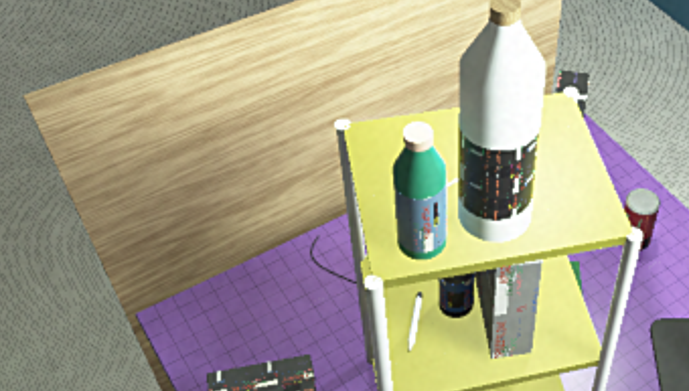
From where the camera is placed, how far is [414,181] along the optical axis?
3.108 feet

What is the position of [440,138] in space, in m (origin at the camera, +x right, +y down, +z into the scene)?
(0.123, -0.073, 1.168)

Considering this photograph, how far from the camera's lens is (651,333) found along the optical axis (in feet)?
5.22

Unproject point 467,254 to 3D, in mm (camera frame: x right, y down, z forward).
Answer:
(140, 68, 1042)

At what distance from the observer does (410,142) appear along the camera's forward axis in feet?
3.02

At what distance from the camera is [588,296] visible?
1.67 metres

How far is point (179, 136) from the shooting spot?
5.449 ft

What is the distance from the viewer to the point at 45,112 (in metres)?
1.50

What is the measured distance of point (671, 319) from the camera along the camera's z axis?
160.6 centimetres

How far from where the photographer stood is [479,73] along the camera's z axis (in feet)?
2.88

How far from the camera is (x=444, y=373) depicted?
1262mm
